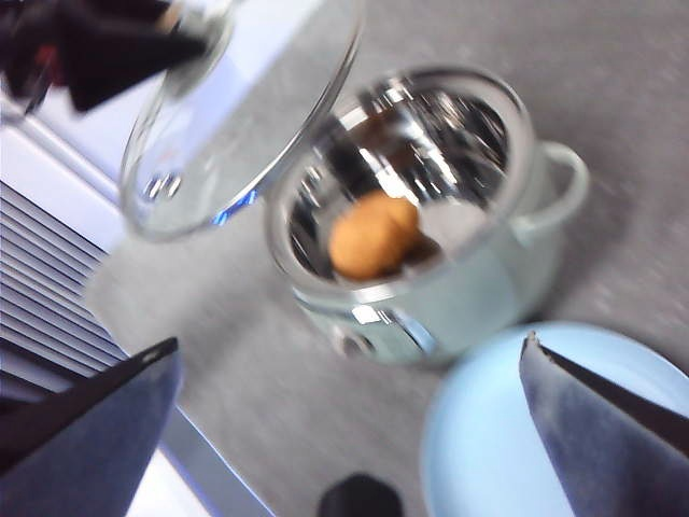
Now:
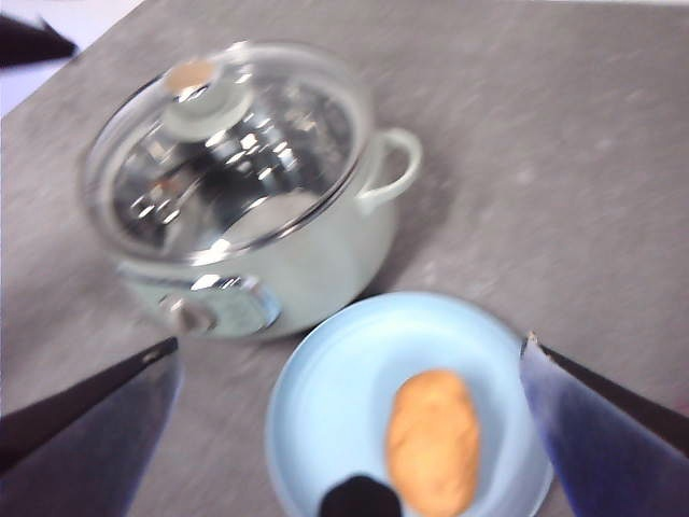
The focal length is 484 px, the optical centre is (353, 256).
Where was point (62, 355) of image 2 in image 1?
[256, 357]
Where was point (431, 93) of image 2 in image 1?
[613, 74]
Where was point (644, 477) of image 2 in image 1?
on the gripper
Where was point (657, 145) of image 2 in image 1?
out of view
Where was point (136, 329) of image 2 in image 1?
[313, 339]
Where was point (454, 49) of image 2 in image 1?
[644, 15]
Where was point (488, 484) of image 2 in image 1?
out of view
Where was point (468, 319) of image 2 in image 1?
[651, 358]
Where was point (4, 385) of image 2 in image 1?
[214, 379]
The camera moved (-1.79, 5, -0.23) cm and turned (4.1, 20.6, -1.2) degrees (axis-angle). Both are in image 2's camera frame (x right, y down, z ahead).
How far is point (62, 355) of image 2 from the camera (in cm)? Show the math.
Match in image 1: (256, 357)
Lens distortion: small
Corrected for the turn = (256, 357) rotated by (-4.1, -20.6, 1.2) degrees = (44, 409)
Disparity in y = 409 - 355 = 54 px
Pixels from centre = 409 - 256 = 153 px
Depth = (focal length * move down - pixels from centre * move ahead) / disparity = (484 * 5 - 153 * (-0.23)) / 54 = (2420 - (-35.19)) / 54 = 2455.19 / 54 = 45.5 cm
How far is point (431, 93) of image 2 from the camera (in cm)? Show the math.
Match in image 1: (613, 74)
Lens distortion: small
Corrected for the turn = (613, 74) rotated by (-4.1, -20.6, 1.2) degrees = (418, 134)
Disparity in y = 134 - 93 = 41 px
Pixels from centre = 134 - 256 = -122 px
Depth = (focal length * move down - pixels from centre * move ahead) / disparity = (484 * 5 - (-122) * (-0.23)) / 41 = (2420 - 28.06) / 41 = 2391.94 / 41 = 58.3 cm
